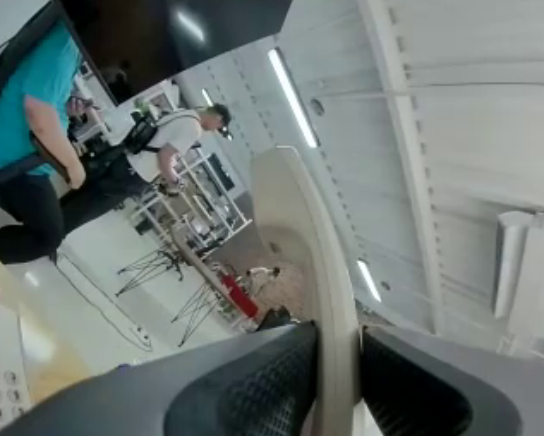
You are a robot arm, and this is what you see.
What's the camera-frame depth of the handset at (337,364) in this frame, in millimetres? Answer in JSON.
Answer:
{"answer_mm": 98}
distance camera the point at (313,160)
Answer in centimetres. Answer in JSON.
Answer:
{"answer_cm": 377.7}
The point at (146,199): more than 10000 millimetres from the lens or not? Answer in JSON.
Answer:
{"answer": false}
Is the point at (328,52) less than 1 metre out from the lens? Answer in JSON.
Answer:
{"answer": false}
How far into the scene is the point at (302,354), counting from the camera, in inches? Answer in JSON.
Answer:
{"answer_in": 3.7}
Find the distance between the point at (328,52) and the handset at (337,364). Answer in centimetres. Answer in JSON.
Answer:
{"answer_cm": 286.8}
